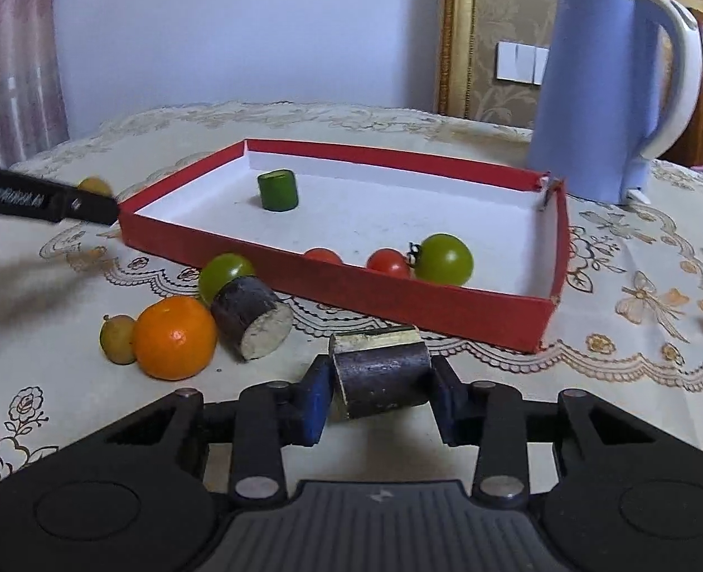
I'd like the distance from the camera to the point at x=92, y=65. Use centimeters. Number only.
101.7
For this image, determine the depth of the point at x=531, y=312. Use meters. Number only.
0.191
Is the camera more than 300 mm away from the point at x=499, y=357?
nope
